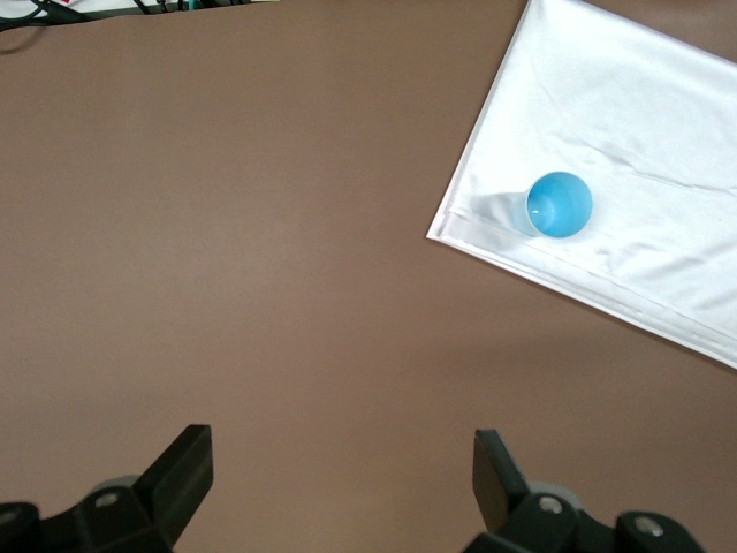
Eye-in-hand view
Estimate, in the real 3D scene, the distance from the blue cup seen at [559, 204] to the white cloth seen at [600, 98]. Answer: 6.3 in or so.
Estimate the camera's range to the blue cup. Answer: I'd estimate 21.5 in.
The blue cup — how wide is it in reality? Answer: Just about 3.0 in.
